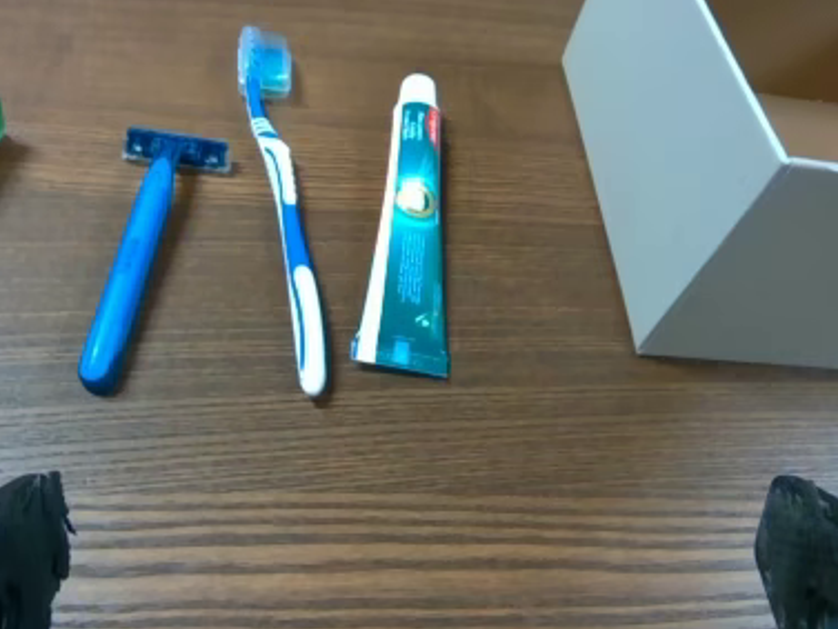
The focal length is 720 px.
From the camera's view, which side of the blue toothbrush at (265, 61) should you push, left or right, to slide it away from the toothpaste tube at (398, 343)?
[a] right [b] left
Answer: [a]
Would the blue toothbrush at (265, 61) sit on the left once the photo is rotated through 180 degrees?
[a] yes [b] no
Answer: [b]
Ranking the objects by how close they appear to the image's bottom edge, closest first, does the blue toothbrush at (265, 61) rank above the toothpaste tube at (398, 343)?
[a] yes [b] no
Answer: [b]
